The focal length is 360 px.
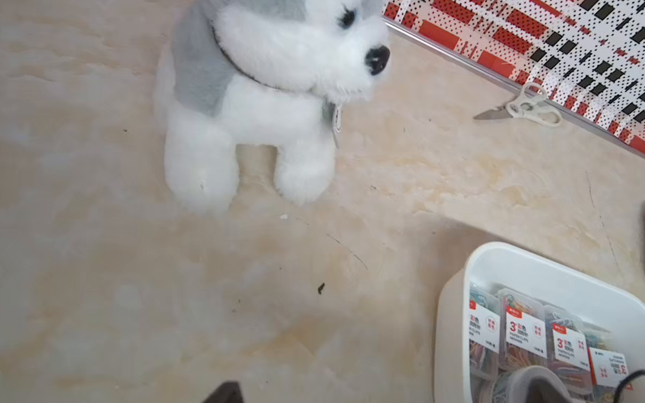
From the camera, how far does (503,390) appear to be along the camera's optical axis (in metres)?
0.268

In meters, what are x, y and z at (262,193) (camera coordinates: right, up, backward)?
(-0.050, 0.007, -0.334)

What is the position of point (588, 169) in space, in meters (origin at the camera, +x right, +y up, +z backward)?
(0.421, 0.047, -0.508)

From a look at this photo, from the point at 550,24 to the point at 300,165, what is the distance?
0.480m

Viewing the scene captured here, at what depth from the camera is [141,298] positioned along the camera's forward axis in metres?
0.275

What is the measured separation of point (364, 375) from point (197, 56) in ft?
0.806

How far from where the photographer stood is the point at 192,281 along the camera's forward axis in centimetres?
28.7

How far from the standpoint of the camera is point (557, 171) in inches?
18.89

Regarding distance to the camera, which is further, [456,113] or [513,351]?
[456,113]

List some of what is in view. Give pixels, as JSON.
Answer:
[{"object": "round clear tub", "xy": [502, 394]}, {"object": "white storage box", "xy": [452, 300]}]

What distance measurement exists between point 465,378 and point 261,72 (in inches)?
9.00

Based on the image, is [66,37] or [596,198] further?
[596,198]

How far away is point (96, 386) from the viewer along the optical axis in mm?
248

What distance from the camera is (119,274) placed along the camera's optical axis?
27.8 cm

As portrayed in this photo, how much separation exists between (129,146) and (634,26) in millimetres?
678

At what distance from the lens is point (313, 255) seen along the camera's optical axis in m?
0.321

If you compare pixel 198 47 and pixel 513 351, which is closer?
pixel 198 47

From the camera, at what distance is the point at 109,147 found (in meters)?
0.317
